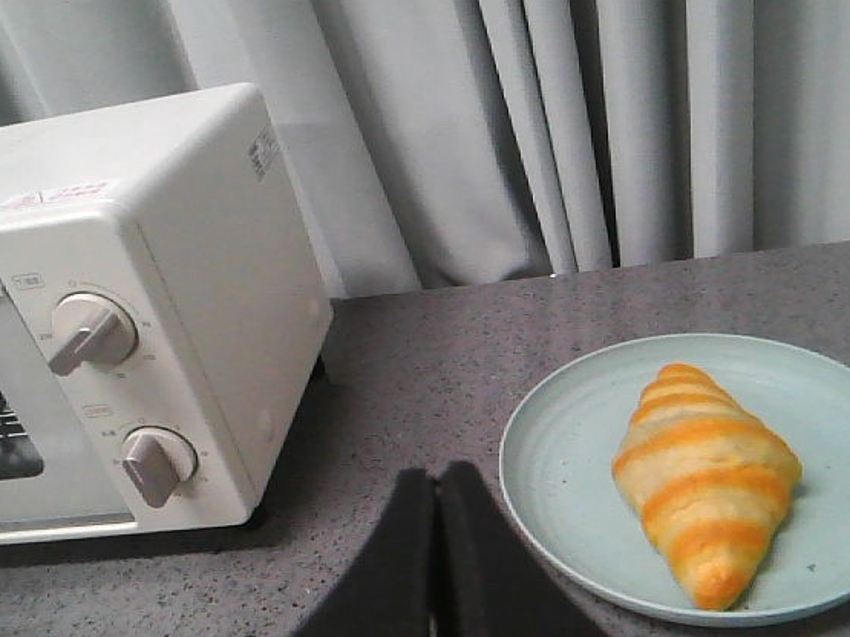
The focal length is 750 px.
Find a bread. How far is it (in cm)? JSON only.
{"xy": [708, 478], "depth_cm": 32.5}
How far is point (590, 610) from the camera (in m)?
0.33
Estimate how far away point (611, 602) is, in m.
0.34
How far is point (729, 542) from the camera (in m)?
0.31
